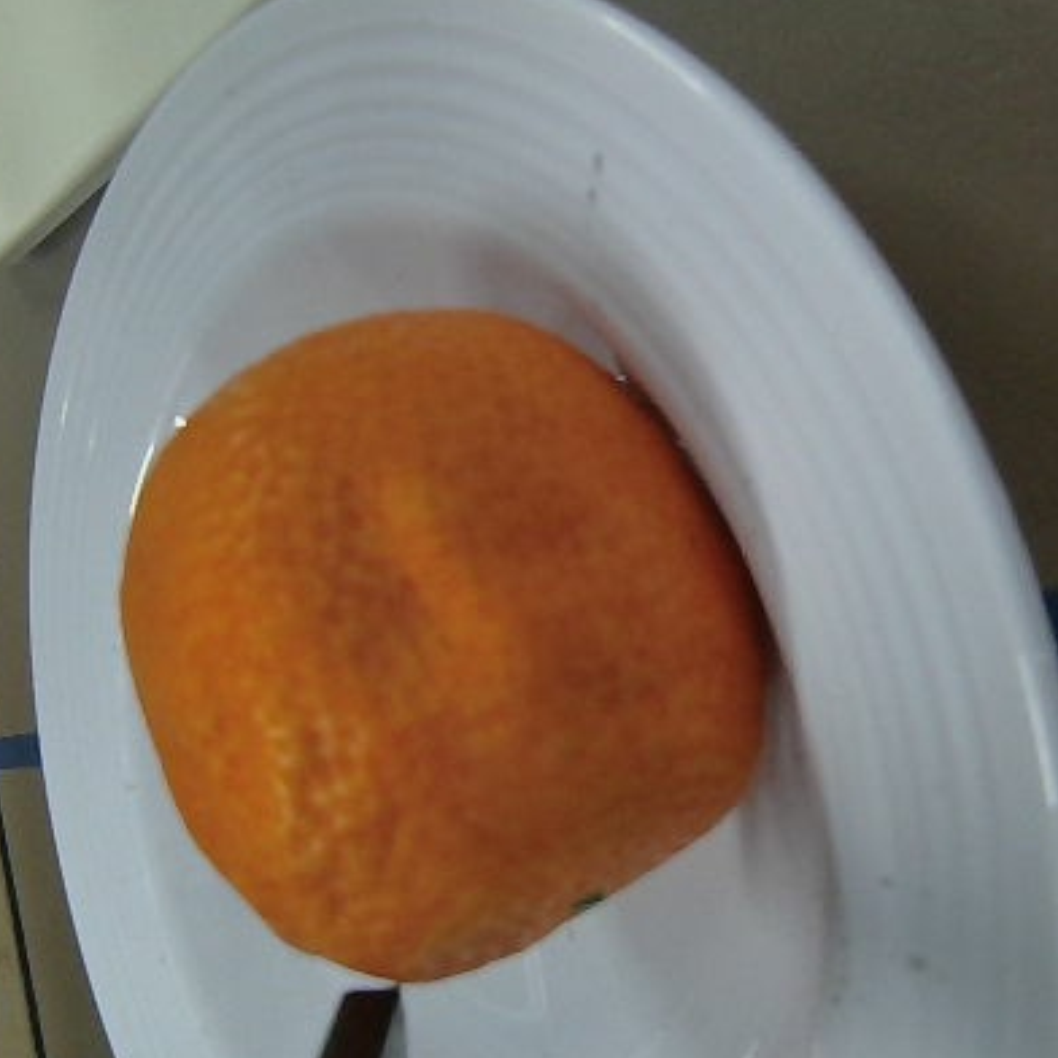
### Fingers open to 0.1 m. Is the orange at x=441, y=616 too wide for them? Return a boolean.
false

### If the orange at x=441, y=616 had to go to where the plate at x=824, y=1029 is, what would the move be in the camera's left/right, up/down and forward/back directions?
right 0.038 m / down 0.043 m / forward 0.010 m

